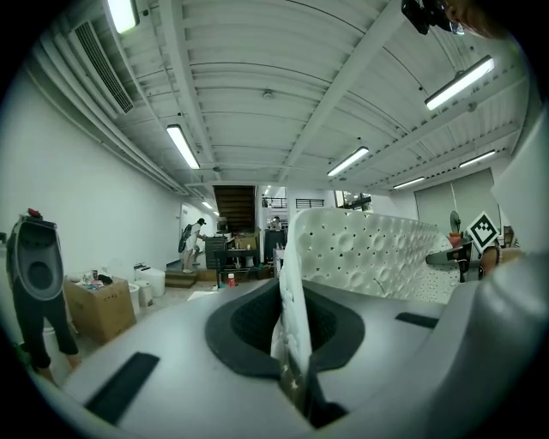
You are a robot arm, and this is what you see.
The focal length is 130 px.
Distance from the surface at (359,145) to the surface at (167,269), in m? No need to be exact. 5.54 metres
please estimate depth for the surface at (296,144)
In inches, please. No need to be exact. 87 inches
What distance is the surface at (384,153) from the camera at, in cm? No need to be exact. 215 centimetres
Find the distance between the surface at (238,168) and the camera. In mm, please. 3098 millimetres
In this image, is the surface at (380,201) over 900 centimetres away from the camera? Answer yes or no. no
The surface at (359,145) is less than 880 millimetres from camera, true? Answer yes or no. no
